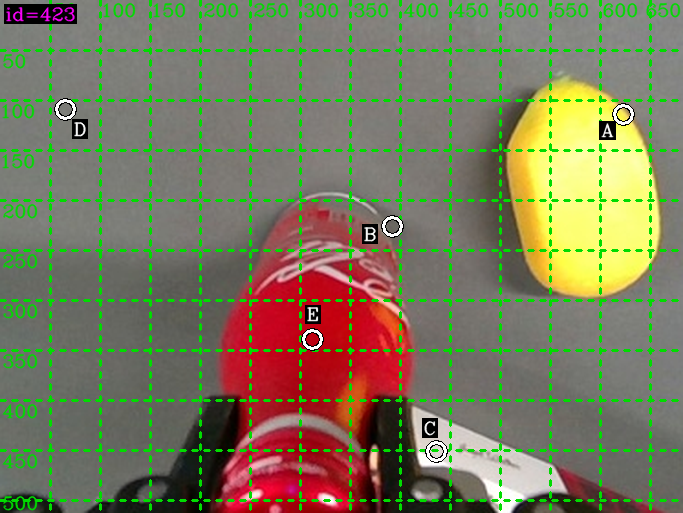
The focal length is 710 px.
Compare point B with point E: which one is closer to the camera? point E
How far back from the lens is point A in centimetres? 25.2
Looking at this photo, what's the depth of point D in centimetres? 28.2
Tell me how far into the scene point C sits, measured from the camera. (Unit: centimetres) 28.5
